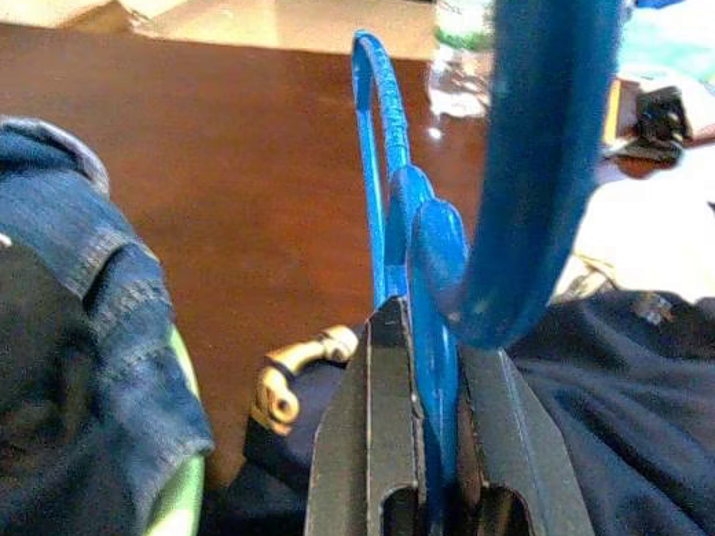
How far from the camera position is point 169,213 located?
0.434 metres

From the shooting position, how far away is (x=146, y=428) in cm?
17.8

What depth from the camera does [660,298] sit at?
0.264 meters

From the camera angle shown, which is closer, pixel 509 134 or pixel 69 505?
pixel 509 134

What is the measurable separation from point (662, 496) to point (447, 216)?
0.454 feet

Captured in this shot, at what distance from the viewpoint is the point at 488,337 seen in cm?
5.8

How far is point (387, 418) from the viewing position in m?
0.074

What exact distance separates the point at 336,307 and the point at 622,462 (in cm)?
21.5

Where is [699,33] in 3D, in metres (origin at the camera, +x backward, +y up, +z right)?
(-0.962, 0.409, 0.595)

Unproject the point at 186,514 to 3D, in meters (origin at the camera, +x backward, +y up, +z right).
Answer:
(-0.182, -0.077, -0.053)

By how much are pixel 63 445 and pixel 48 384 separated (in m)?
0.018

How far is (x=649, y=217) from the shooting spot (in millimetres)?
297

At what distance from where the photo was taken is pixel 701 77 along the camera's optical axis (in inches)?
36.84

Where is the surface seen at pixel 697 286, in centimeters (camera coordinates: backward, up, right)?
(-27.0, -0.9, 16.3)

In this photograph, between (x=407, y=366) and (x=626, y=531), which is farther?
(x=626, y=531)

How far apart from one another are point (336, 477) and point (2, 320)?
0.140 meters

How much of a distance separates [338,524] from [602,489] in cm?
12.6

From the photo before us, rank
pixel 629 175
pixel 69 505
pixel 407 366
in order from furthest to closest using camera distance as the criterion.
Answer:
pixel 629 175
pixel 69 505
pixel 407 366

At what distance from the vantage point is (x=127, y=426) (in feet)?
0.584

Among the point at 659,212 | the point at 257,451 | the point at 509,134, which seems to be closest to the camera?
the point at 509,134

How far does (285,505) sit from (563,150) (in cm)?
24.0

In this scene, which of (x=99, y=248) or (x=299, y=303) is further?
(x=299, y=303)

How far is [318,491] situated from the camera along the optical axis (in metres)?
0.068
